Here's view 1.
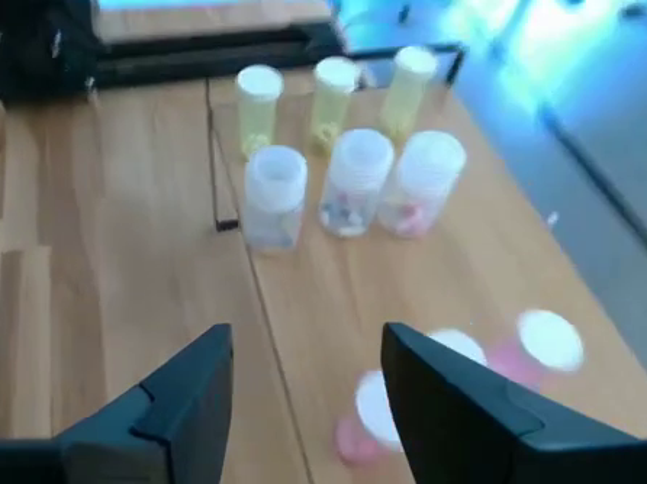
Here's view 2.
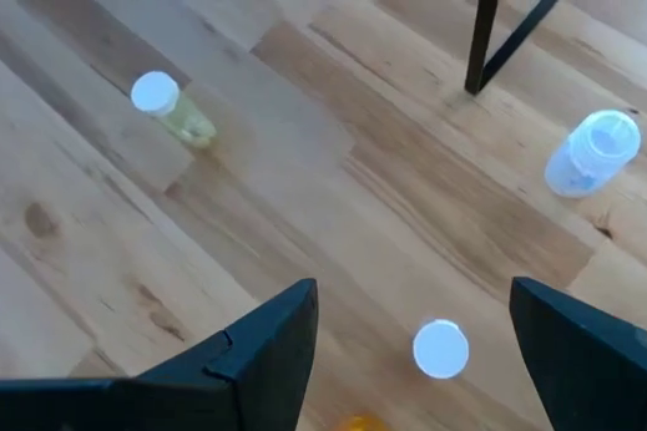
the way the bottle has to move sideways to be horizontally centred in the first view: left.
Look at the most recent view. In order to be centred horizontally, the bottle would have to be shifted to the right.
